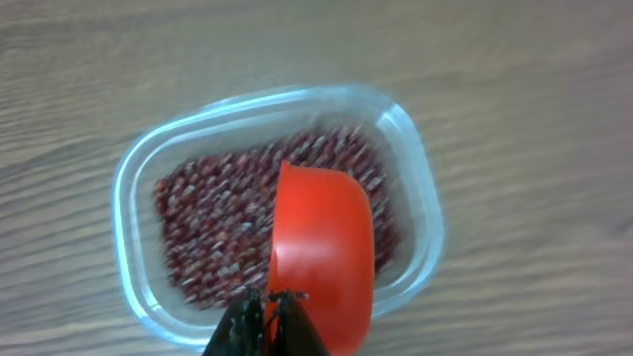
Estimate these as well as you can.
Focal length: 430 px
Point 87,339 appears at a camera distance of 262 millimetres.
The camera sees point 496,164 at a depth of 296 millimetres.
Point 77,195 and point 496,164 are 280 millimetres apart.
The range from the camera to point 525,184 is 294 millimetres.
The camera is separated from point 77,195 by 278 millimetres.
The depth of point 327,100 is 224 millimetres.
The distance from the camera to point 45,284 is 267 millimetres.
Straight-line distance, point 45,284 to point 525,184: 318 millimetres.
